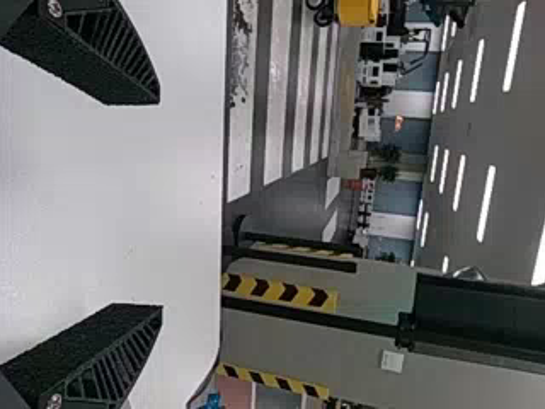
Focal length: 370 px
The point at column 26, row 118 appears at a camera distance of 0.26 m.
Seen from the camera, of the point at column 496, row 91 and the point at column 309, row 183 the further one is the point at column 496, row 91.
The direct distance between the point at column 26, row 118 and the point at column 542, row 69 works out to 5.36 m.
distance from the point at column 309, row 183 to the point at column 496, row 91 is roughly 3.69 m
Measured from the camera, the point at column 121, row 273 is 0.37 m away.
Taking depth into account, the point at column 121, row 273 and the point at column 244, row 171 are 2.35 m apart.
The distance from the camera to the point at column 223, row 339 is 2.49 m.
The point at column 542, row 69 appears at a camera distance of 4.13 m.
